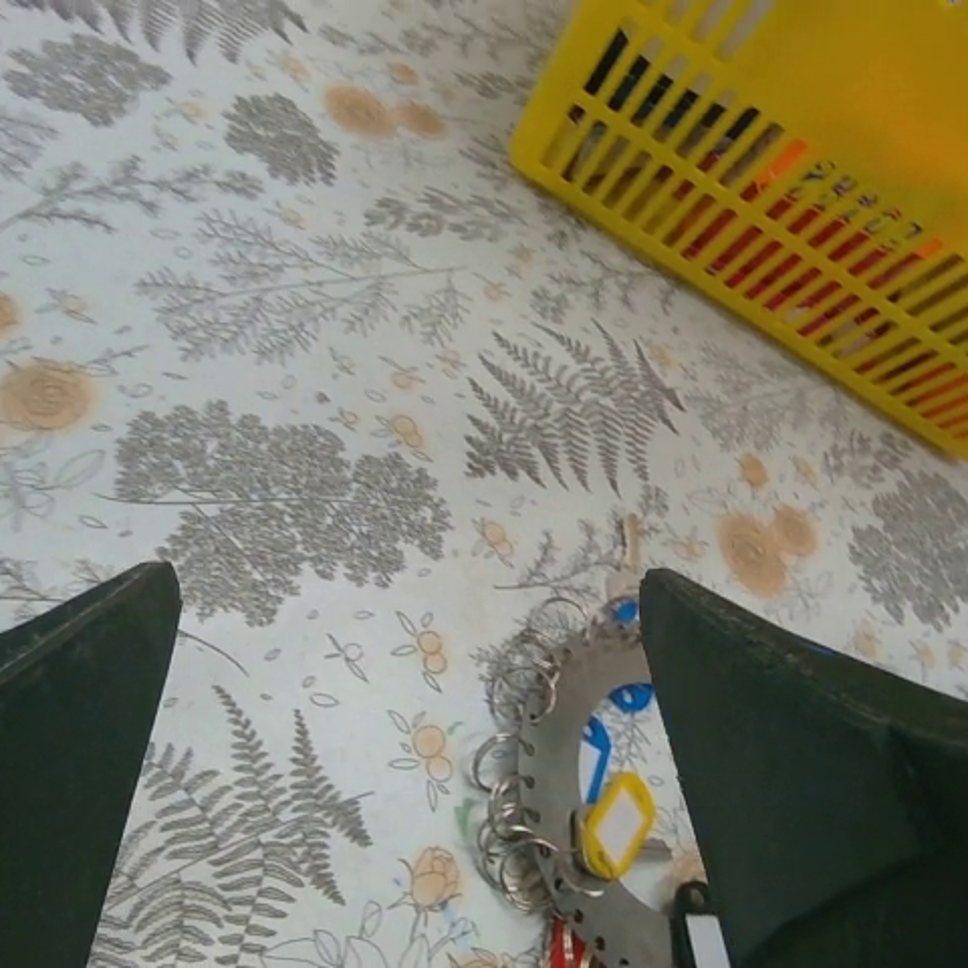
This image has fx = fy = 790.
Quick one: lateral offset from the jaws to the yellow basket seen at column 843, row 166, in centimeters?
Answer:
21.3 to the right
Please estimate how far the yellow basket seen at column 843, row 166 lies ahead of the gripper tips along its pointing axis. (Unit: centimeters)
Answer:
29.2
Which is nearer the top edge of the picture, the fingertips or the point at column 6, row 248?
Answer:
the point at column 6, row 248
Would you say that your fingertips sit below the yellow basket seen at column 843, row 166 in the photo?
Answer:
yes
